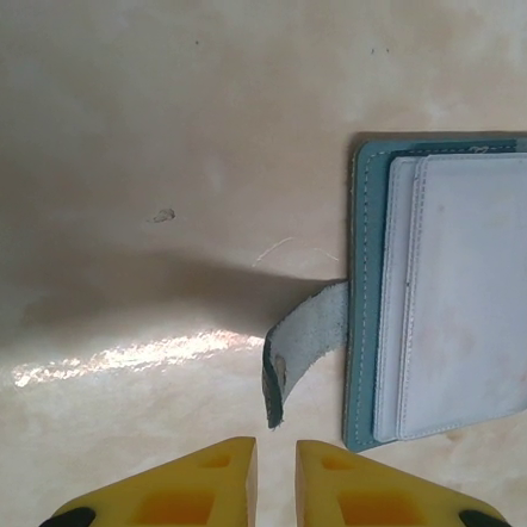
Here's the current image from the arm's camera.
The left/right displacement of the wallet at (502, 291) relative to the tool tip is 7.6 centimetres to the right.
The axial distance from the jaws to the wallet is 7.3 centimetres.
